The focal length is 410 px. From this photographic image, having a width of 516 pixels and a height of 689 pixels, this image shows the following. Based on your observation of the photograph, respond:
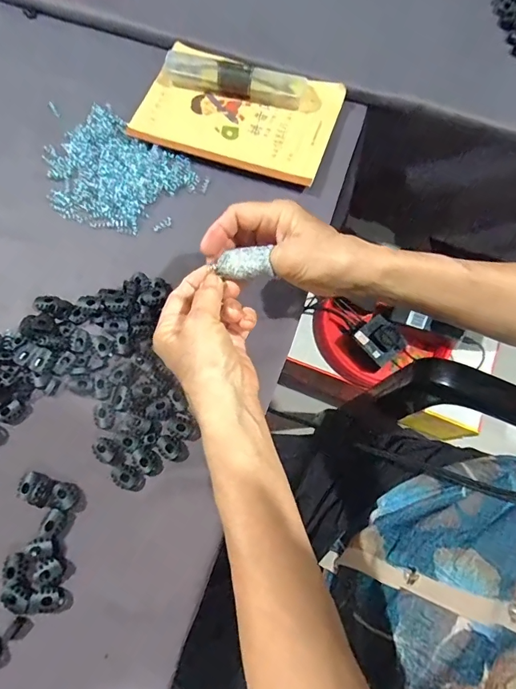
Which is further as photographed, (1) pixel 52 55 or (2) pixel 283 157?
(1) pixel 52 55

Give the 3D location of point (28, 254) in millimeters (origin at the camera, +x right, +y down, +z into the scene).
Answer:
(-229, -90, 409)

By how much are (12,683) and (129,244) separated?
0.367 metres

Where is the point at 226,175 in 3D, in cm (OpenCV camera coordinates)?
(-3.4, -18.2, 44.0)

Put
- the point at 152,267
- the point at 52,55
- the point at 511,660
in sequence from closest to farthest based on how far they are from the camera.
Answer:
the point at 511,660 → the point at 152,267 → the point at 52,55

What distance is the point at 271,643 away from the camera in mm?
219

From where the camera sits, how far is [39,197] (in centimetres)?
42.5

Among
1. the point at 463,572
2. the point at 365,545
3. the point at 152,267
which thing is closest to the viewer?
the point at 463,572

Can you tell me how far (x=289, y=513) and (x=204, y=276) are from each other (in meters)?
0.181

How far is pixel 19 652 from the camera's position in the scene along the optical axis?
301 millimetres

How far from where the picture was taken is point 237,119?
455 millimetres

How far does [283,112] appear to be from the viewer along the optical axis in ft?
1.498

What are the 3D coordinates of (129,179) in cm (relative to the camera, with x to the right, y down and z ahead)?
(-13.3, -17.1, 42.3)

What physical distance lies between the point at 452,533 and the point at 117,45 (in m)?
0.628

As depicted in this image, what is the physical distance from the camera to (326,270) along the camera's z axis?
0.299m

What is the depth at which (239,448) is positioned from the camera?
25.5 centimetres

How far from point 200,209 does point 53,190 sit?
0.155m

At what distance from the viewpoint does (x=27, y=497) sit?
323mm

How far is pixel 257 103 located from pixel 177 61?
9.8 cm

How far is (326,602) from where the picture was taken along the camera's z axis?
24.5 centimetres

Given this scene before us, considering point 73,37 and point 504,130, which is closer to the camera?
point 504,130

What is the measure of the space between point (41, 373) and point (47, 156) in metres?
0.248

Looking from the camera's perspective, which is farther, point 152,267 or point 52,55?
point 52,55
